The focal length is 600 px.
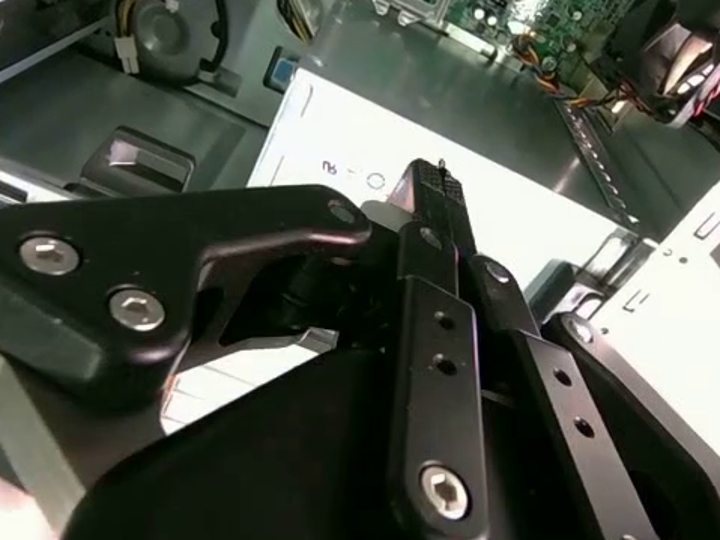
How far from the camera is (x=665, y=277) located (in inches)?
8.22

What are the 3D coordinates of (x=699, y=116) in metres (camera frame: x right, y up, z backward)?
(0.115, 0.052, -0.192)

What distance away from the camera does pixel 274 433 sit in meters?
0.073

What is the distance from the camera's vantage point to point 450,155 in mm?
205

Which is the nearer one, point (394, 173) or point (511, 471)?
point (511, 471)

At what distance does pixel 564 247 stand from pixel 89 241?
0.182 m

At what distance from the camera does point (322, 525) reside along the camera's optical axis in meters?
0.064

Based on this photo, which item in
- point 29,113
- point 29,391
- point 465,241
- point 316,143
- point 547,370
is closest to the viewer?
point 29,391

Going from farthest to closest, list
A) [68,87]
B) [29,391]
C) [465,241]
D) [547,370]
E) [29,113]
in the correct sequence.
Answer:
[68,87] > [29,113] > [465,241] > [547,370] > [29,391]

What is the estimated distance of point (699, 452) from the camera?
9.4 cm

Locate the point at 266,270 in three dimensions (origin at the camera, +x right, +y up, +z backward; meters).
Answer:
(-0.016, 0.000, -0.107)

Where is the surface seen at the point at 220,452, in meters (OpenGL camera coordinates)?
(-0.015, -0.020, -0.068)

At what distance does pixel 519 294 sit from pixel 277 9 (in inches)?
10.26

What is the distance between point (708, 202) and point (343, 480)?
17.4 cm

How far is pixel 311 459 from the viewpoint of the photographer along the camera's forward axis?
71mm

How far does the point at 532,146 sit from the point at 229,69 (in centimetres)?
19.4

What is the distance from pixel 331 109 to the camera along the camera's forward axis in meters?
0.199

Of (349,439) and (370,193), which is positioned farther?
(370,193)

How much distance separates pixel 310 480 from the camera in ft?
0.226

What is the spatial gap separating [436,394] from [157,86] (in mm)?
322

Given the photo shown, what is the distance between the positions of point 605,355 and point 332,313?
53 mm

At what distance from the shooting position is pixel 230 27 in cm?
33.2

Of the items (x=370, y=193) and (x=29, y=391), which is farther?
(x=370, y=193)
